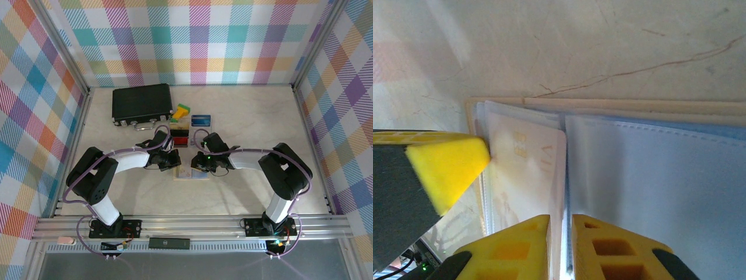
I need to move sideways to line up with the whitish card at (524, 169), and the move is 0.02 m to the left.
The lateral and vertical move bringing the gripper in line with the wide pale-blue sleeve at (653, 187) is 0.03 m to the right and 0.02 m up.
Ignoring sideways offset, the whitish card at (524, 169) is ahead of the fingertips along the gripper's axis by 0.03 m.
